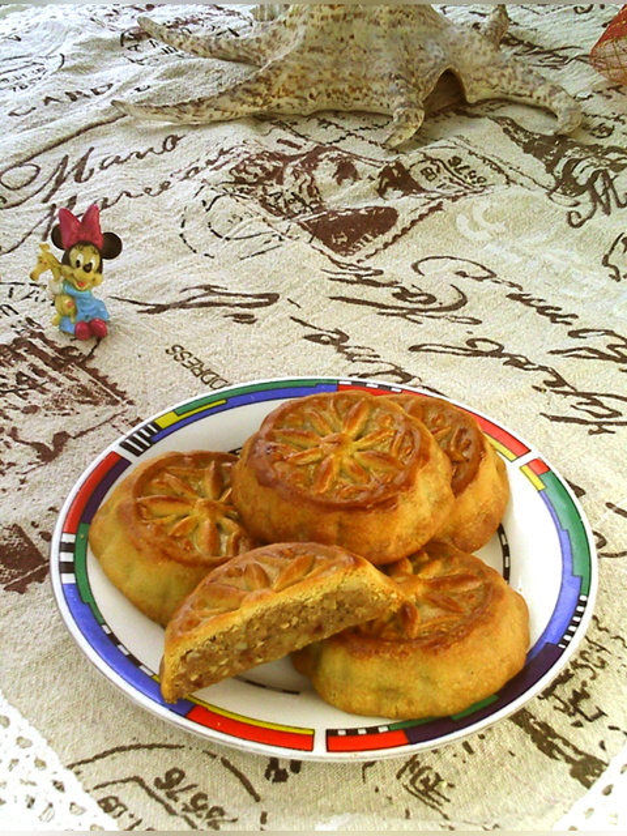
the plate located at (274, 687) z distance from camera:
46 centimeters
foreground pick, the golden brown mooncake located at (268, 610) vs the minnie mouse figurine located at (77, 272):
The golden brown mooncake
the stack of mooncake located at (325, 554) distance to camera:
45 centimeters
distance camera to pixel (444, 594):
47 centimeters
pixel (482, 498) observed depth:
51 centimeters
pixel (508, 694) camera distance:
45 centimeters
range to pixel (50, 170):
89 centimeters
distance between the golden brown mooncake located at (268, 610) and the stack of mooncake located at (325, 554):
3 centimeters
